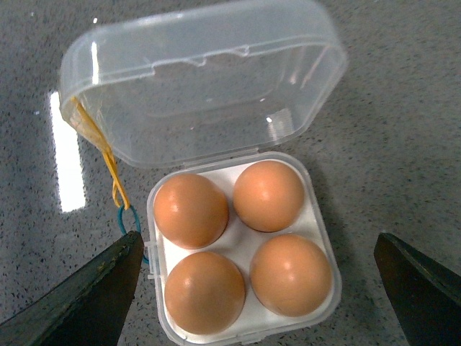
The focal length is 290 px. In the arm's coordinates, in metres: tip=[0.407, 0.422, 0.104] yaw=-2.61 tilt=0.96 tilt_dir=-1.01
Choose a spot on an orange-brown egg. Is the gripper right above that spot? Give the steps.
Orange-brown egg: at (191, 208)
Where the gripper would land: (249, 264)
Offset right in the image ~ -0.030 m
Offset up in the image ~ 0.024 m
Image right, in the arm's axes = (cos(yaw), sin(yaw)) = (cos(-2.61), sin(-2.61)) = (-0.862, -0.507)
Image up, in the arm's axes = (-sin(yaw), cos(yaw)) = (0.507, -0.862)
Move = offset right * image right + offset up * image up = -0.030 * (-0.862, -0.507) + 0.024 * (0.507, -0.862) = (0.038, -0.005) m
Target = tip + move = (0.407, 0.422) + (0.038, -0.005) = (0.445, 0.417) m
Length of the move = sqrt(0.038**2 + (-0.005)**2) = 0.038 m
Lined up (within 0.02 m)? 0.038 >= 0.02, so no
